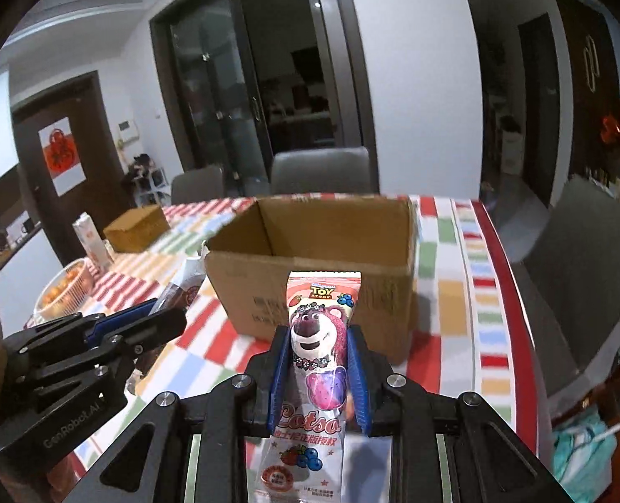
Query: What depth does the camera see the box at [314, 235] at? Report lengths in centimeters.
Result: 38.3
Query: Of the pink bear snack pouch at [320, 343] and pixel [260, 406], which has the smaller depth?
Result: pixel [260, 406]
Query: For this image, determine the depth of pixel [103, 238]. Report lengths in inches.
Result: 68.9
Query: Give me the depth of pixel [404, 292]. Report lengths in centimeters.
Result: 20.1
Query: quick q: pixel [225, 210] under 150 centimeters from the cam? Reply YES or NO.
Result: YES
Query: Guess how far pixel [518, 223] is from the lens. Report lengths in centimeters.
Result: 167.6
